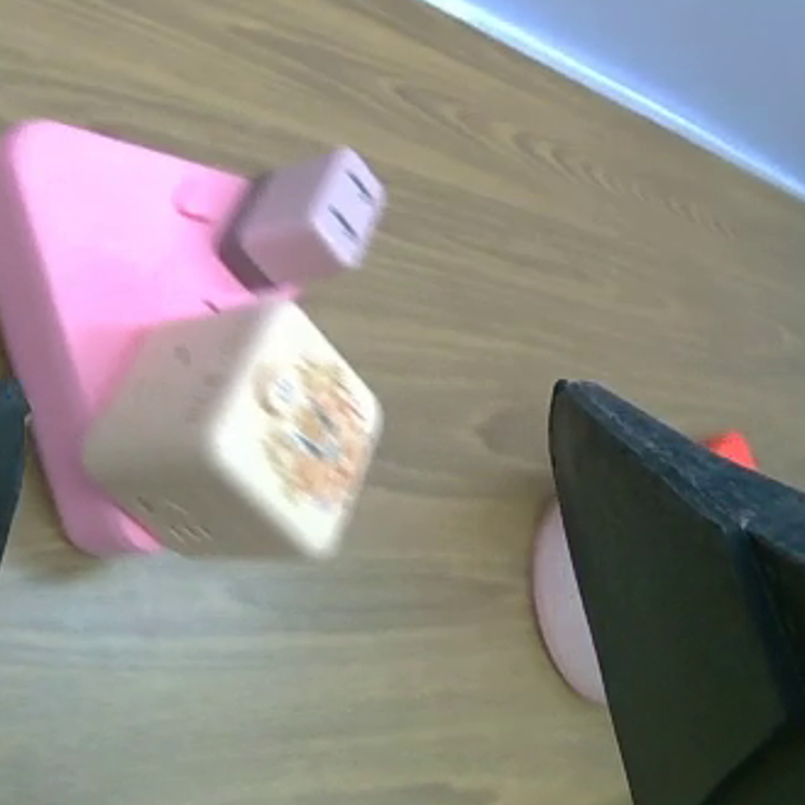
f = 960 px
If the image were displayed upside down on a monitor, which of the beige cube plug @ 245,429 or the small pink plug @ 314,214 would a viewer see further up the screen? the beige cube plug
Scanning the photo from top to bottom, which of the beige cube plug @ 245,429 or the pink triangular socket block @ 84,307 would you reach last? the beige cube plug
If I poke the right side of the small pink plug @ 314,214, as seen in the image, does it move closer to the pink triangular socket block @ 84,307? yes
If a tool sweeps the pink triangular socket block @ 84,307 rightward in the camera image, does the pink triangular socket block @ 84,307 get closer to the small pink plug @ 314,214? yes
